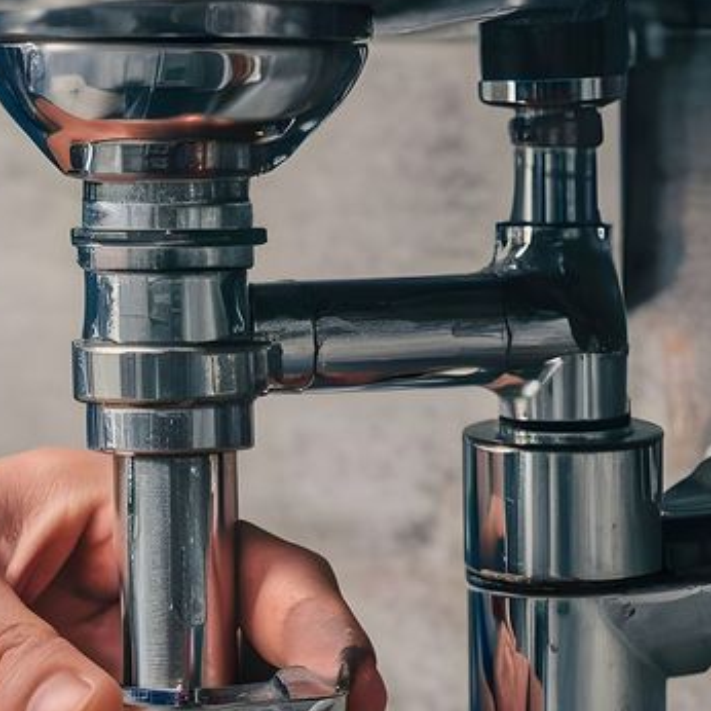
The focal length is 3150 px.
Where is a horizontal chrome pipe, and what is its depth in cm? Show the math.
Location: (465, 329)
Edge pixels: (259, 333), (625, 325)
Apparent size = √((625 - 259)² + (333 - 325)²) = 366 px
Actual size ≈ 9.2 cm
Distance from the camera = focal length · actual size / apparent size = 3150 · 9.2 / 366 = 79.2 cm
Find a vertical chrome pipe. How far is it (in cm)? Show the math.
Location: (177, 570)
Edge pixels: (175, 455), (179, 697)
Apparent size = √((179 - 175)² + (697 - 455)²) = 242 px
Actual size ≈ 5.8 cm
Distance from the camera = focal length · actual size / apparent size = 3150 · 5.8 / 242 = 75.5 cm
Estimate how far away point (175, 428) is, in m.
0.74
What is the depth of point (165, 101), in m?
0.71
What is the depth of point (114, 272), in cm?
73.4
